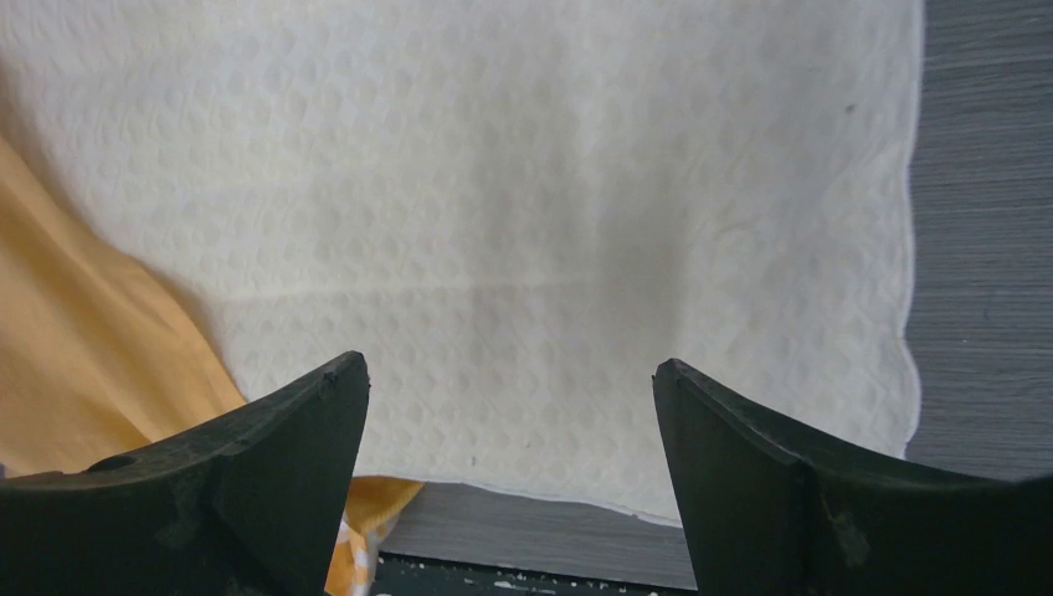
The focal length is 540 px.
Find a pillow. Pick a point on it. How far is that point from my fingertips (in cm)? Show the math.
Where the fingertips would meet: pixel (509, 370), depth ≈ 14.9 cm
Pillow: pixel (522, 211), depth ≈ 21.2 cm
Ahead = object depth − fingertip depth = 21.2 − 14.9 = 6.3 cm
Right of the fingertips ≈ 0.4 cm
Down from the fingertips ≈ -5.5 cm
Straight-line distance = √(ahead² + right² + down²) = √(6.3² + 0.4² + (-5.5)²) = 8.4 cm
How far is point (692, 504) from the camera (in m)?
0.12
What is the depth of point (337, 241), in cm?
23.8
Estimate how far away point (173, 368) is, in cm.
25.4
